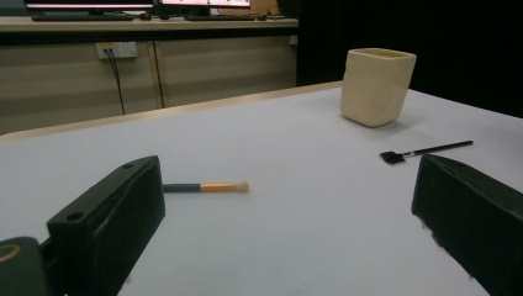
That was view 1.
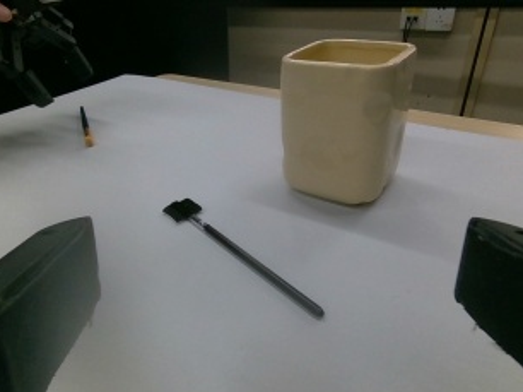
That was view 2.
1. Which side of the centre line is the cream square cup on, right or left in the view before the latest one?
right
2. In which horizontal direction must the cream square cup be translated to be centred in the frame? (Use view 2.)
left
